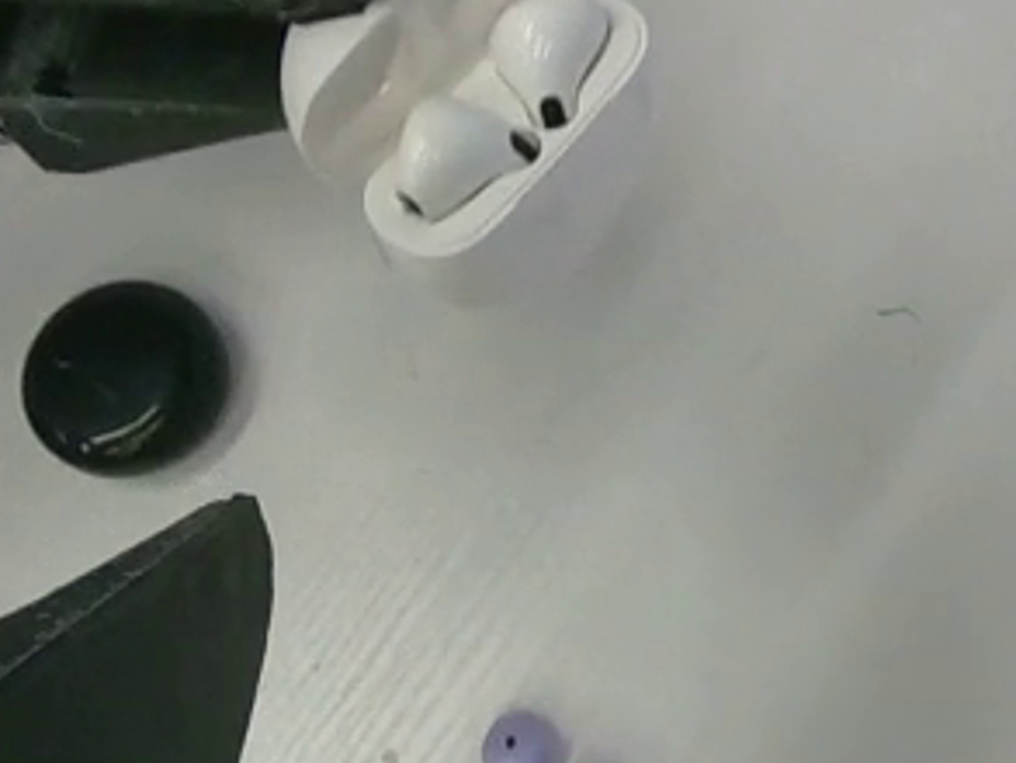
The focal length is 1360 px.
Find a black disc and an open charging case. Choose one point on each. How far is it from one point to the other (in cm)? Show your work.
Black disc: at (126, 376), depth ≈ 31.9 cm
Open charging case: at (473, 84), depth ≈ 17.9 cm
Difference in the image plane ≈ 10.9 cm
Depth difference = 31.9 - 17.9 = 14.0 cm
Straight-line distance = sqrt(difference in the image plane^2 + depth difference^2) = sqrt(10.9^2 + 14.0^2) = 17.7 cm
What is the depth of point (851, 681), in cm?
30.6
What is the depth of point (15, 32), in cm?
20.6
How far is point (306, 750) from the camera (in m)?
0.31
